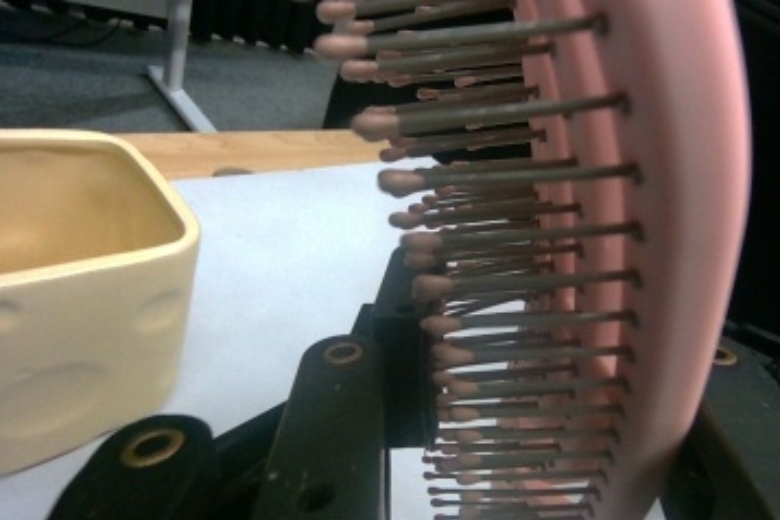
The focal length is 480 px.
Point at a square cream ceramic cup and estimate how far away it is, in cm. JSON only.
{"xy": [81, 285], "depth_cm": 15.1}
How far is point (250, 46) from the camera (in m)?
2.16
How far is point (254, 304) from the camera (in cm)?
31.1
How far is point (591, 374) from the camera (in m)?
0.07
